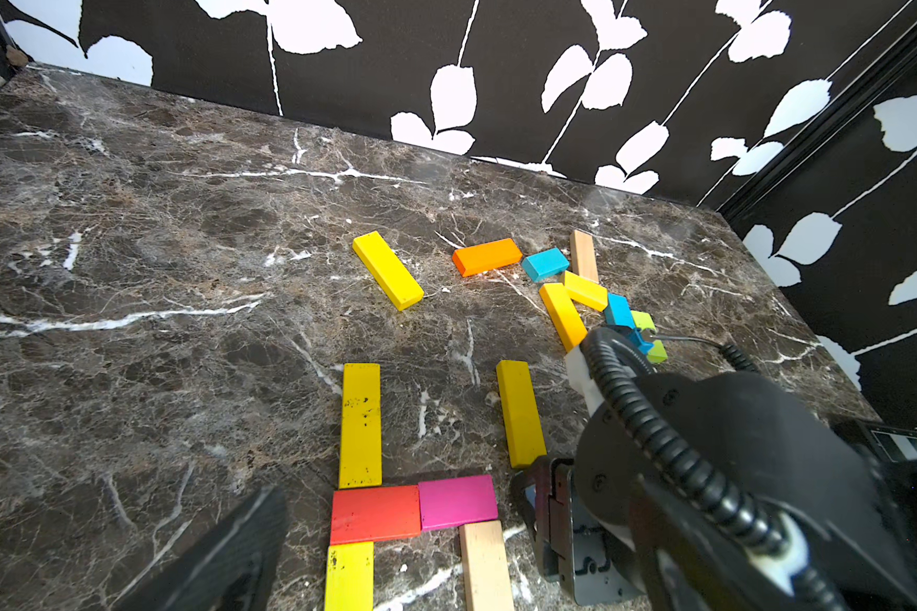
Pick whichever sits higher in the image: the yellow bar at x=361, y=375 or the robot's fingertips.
the yellow bar at x=361, y=375
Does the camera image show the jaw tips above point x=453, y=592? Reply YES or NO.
YES
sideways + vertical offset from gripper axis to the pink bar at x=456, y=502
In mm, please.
right 3 millimetres, down 158 millimetres
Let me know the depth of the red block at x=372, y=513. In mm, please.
242 millimetres
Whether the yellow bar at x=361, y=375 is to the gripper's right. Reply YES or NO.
NO
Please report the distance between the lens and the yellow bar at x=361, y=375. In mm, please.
294 millimetres
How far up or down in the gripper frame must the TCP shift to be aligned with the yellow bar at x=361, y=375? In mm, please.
down 99 millimetres
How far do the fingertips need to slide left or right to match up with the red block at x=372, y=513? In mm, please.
left 55 millimetres
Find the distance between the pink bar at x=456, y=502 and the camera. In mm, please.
262 millimetres
